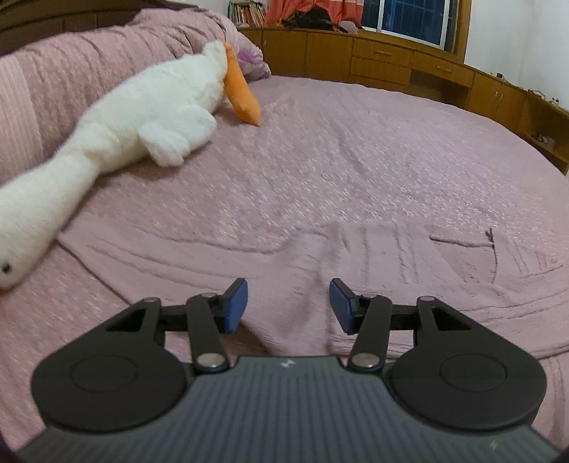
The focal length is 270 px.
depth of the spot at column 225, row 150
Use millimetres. 534 mm.
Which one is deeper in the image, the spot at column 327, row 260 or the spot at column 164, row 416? The spot at column 327, row 260.
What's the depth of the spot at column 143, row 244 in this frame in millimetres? 309 mm.
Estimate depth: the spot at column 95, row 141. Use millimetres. 357 mm.
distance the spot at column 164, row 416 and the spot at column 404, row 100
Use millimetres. 1418 mm.
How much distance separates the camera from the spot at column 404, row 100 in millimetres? 1147 mm.
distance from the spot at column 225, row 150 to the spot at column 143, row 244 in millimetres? 292 mm.
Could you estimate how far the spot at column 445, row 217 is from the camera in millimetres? 390 mm.
